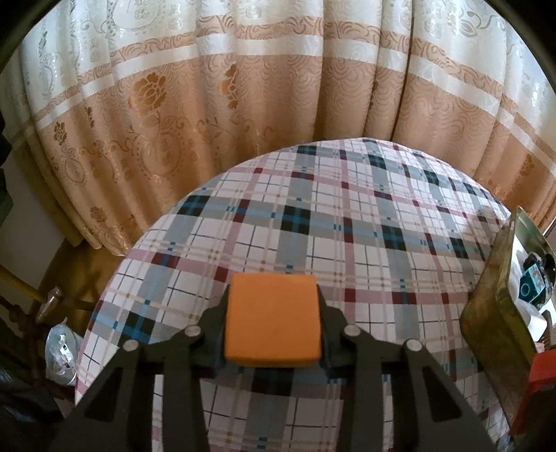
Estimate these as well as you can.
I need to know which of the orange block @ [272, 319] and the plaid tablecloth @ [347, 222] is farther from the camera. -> the plaid tablecloth
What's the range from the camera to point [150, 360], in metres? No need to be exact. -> ~0.06 metres
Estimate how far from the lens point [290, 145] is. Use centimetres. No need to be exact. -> ~35 centimetres
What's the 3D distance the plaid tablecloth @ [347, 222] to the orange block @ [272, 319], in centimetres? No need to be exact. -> ~11 centimetres
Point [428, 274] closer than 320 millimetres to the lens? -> yes
